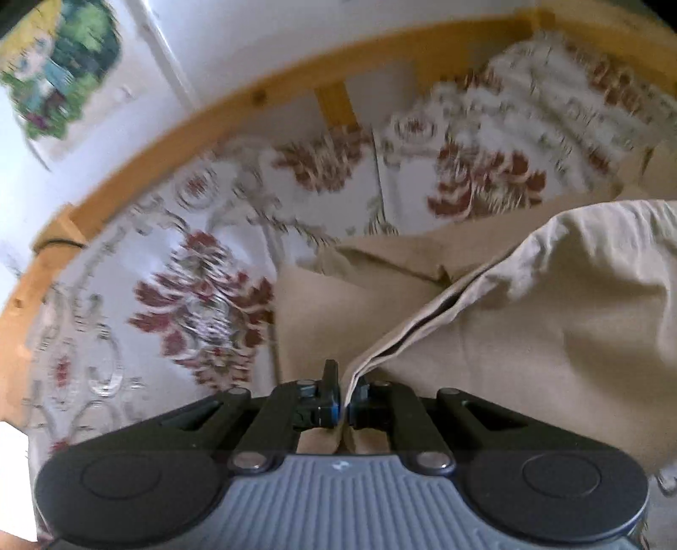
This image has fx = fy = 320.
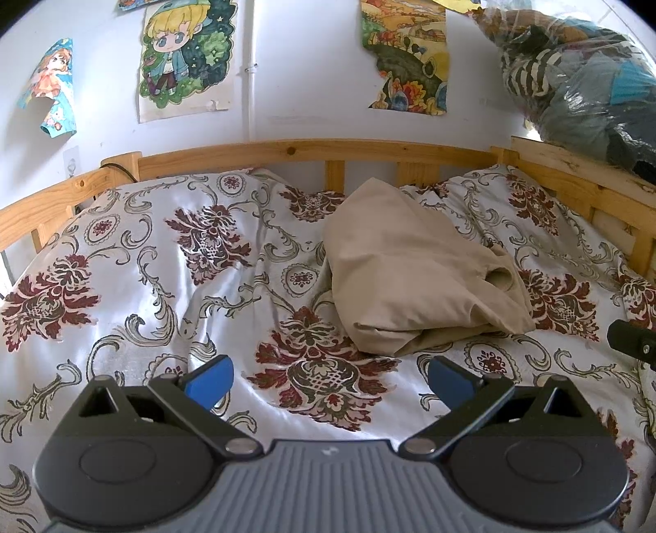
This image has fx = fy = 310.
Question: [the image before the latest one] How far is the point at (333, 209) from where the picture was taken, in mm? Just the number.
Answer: 390

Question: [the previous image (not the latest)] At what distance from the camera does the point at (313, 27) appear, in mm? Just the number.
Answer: 388

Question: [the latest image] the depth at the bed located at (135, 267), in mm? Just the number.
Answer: 363

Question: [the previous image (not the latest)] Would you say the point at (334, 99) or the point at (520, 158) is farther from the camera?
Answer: point at (334, 99)

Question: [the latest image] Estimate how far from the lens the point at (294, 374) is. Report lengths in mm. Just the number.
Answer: 312

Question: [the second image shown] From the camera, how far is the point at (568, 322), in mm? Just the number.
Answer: 364

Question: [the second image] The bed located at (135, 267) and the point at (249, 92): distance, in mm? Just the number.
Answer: 534

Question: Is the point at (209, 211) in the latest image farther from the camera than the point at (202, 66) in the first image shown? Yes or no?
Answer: yes

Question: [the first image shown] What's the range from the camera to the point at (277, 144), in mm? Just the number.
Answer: 449

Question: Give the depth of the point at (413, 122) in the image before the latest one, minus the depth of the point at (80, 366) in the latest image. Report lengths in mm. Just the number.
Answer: 225

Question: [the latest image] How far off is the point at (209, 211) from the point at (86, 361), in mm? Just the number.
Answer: 372

